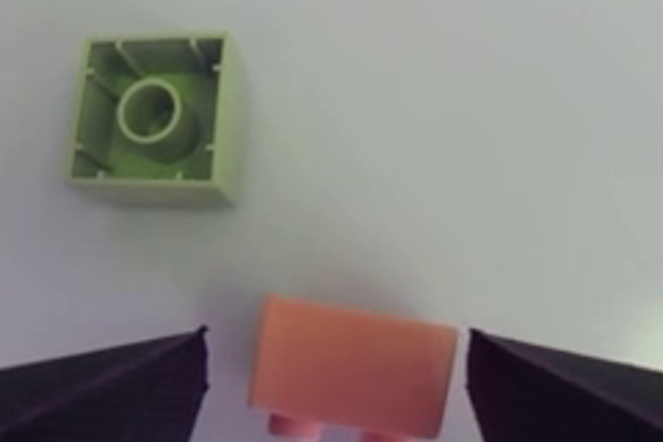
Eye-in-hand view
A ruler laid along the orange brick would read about 0.034 meters.
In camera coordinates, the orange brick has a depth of 0.104 meters.
